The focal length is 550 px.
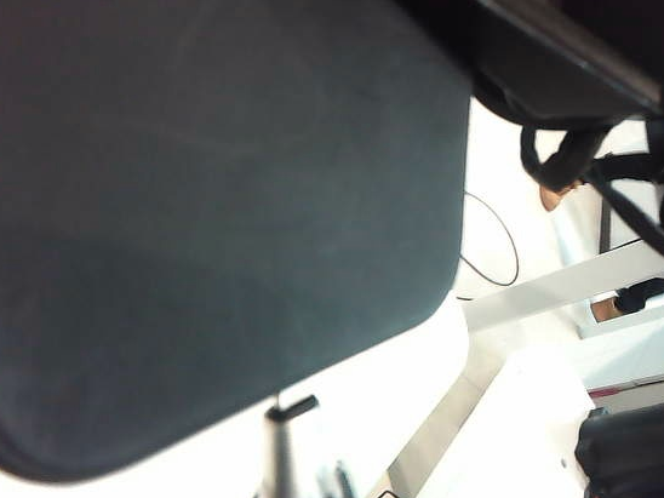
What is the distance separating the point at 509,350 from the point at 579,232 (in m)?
1.176

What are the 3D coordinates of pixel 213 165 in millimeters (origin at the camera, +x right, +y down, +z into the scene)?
(-13, -9, 62)

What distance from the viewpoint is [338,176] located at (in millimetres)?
78

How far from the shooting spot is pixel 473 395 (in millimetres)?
1490

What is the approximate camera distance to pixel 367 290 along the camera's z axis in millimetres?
86

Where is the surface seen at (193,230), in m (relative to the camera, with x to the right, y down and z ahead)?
(-0.015, -0.002, 0.061)

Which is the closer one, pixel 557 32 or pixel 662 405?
pixel 557 32

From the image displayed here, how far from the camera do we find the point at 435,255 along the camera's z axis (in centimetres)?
10.0

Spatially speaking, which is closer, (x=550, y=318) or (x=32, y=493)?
(x=32, y=493)

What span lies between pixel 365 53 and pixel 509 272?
6.564 feet

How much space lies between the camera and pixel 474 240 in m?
1.879

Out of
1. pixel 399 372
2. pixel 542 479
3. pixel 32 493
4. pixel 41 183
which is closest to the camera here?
pixel 41 183

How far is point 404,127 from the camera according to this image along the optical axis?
0.290 feet

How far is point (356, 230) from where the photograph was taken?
0.082m

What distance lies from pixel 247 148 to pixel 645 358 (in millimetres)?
1489

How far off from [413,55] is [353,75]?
1.5 centimetres

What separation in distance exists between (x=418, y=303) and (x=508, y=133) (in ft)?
8.283

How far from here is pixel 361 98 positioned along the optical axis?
0.080 meters

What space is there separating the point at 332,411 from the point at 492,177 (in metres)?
1.989

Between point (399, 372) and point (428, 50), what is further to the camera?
point (399, 372)

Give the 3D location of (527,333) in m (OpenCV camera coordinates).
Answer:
(0.663, 0.287, 1.828)

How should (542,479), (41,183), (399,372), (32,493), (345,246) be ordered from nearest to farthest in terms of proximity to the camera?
(41,183), (345,246), (32,493), (542,479), (399,372)

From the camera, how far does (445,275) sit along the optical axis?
0.338ft
